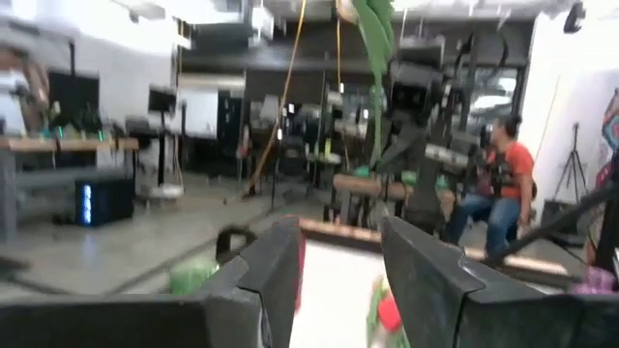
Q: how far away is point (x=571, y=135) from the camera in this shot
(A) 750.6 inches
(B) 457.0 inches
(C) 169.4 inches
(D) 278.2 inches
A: (C) 169.4 inches
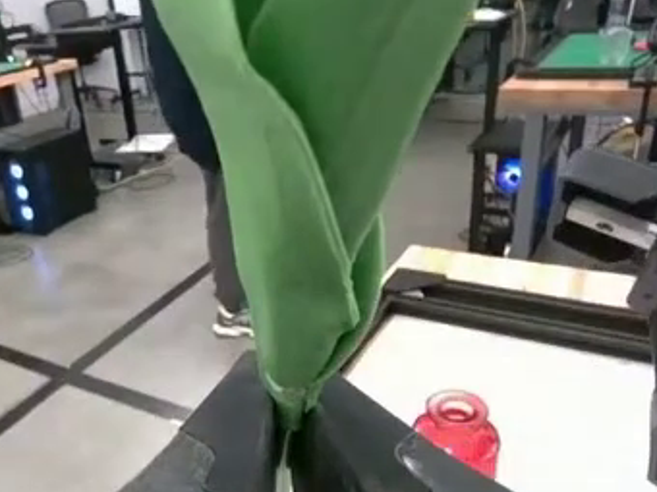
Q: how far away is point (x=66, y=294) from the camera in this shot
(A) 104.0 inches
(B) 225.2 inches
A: (A) 104.0 inches
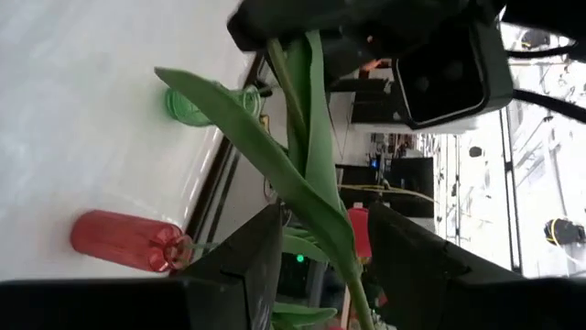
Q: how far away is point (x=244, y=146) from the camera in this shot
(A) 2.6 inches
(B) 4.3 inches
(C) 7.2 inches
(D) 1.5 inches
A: (B) 4.3 inches
